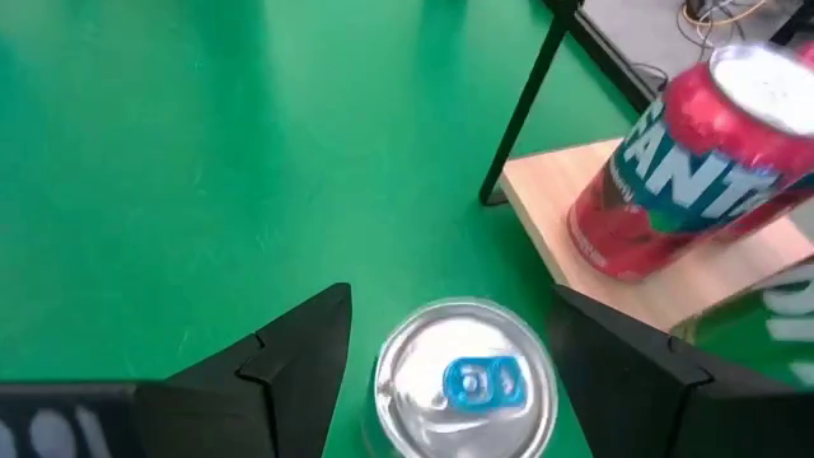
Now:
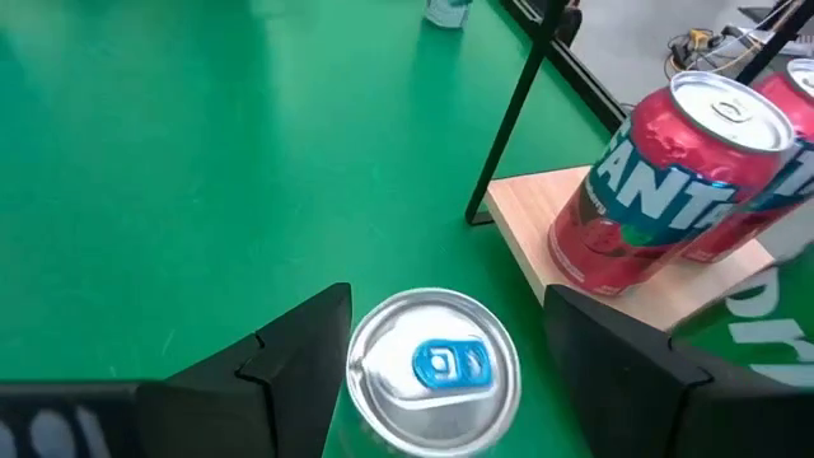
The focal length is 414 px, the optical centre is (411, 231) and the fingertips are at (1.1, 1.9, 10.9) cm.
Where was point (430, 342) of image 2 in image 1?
[460, 361]
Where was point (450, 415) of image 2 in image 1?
[482, 437]
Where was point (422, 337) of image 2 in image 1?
[453, 356]
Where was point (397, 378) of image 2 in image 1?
[427, 400]
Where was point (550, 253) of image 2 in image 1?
[570, 237]
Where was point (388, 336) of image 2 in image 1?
[416, 355]
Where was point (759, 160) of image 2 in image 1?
[803, 145]
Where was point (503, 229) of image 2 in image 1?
[519, 212]
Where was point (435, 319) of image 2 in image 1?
[465, 334]
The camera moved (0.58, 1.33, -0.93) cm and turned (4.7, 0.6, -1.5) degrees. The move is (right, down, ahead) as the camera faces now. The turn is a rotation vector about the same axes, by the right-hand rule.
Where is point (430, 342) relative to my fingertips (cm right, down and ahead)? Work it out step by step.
In image 1: (460, 361)
Lens distortion: small
Corrected for the turn = (460, 361) rotated by (-4.7, -0.6, 1.5) degrees = (453, 400)
Disparity in y = 400 - 342 = 58 px
Pixels from centre = 400 - 231 = 169 px
Depth = (focal length * move down - pixels from centre * move ahead) / disparity = (414 * 1.33 - 169 * (-0.93)) / 58 = (550.62 - (-157.17)) / 58 = 707.79 / 58 = 12.2 cm
Right of the camera = (x - centre x) * depth / focal length = (430 - 411) * 12.2 / 414 = 0.6 cm
Down from the camera = (y - centre y) * depth / focal length = (342 - 231) * 12.2 / 414 = 3.3 cm
Offset = (right, down, depth) - fingertips = (0.6, 3.3, 12.2) - (1.1, 1.9, 10.9) = (-0.5, 1.4, 1.3) cm
If I closed now, would that point be between the fingertips? maybe
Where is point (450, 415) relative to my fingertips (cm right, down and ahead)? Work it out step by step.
In image 1: (482, 437)
Lens distortion: small
Corrected for the turn = (482, 437) rotated by (-4.7, -0.6, 1.5) degrees = (475, 483)
Disparity in y = 483 - 415 = 68 px
Pixels from centre = 483 - 231 = 252 px
Depth = (focal length * move down - pixels from centre * move ahead) / disparity = (414 * 1.33 - 252 * (-0.93)) / 68 = (550.62 - (-234.36)) / 68 = 784.98 / 68 = 11.5 cm
Right of the camera = (x - centre x) * depth / focal length = (450 - 411) * 11.5 / 414 = 1.1 cm
Down from the camera = (y - centre y) * depth / focal length = (415 - 231) * 11.5 / 414 = 5.1 cm
Offset = (right, down, depth) - fingertips = (1.1, 5.1, 11.5) - (1.1, 1.9, 10.9) = (0.0, 3.2, 0.6) cm
If I closed now, would that point be between the fingertips? no
